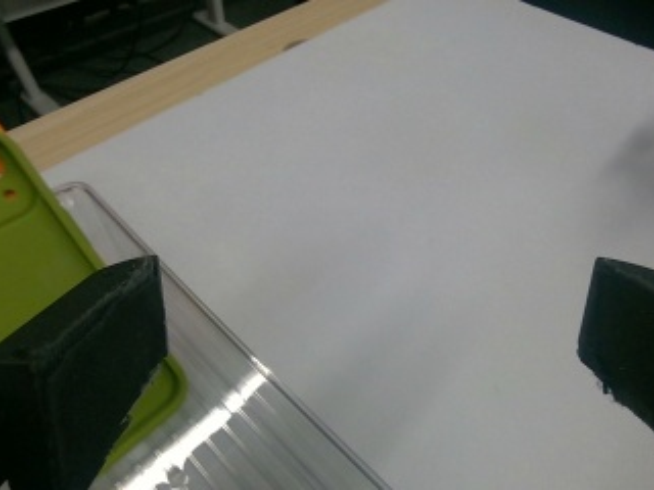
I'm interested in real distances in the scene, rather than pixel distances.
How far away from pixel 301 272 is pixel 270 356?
5.9 cm

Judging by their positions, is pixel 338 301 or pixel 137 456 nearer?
pixel 137 456

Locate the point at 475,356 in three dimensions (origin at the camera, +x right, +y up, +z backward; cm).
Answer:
(8.6, -6.4, -25.5)

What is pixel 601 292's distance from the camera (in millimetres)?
82

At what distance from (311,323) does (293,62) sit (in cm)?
28.6

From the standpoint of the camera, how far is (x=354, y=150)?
0.360 metres

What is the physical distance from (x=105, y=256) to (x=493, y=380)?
24.9 cm

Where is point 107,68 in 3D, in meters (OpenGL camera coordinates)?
(-0.815, 0.656, -1.648)

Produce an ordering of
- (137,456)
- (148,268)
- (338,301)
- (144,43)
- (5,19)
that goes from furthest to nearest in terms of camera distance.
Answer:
(144,43) > (5,19) > (338,301) > (137,456) > (148,268)

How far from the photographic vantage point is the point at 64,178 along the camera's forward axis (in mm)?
330

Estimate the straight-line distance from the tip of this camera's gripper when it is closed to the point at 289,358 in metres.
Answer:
0.151

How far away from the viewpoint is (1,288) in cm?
18.9

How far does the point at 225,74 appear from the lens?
459mm

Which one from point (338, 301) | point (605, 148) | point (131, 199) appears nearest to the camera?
point (338, 301)

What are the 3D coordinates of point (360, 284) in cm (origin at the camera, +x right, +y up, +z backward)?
(2.1, -2.5, -28.1)

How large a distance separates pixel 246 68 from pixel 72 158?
205 mm

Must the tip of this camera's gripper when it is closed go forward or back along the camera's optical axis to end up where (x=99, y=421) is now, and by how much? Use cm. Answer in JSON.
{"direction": "back", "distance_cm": 4.7}

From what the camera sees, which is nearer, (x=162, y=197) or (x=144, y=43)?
(x=162, y=197)

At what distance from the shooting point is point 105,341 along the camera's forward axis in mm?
68

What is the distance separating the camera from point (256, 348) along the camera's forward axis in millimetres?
252

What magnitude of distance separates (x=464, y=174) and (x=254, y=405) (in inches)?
9.17

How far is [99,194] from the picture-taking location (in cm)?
31.9

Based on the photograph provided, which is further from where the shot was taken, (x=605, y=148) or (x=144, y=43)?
(x=144, y=43)

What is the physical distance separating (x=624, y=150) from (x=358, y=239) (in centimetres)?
25.8

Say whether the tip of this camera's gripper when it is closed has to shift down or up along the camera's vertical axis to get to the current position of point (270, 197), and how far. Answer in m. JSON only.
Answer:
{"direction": "up", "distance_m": 0.042}

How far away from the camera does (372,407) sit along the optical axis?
0.771 ft

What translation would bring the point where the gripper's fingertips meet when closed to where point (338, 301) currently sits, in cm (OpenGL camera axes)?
(-0.4, -2.7, -16.0)
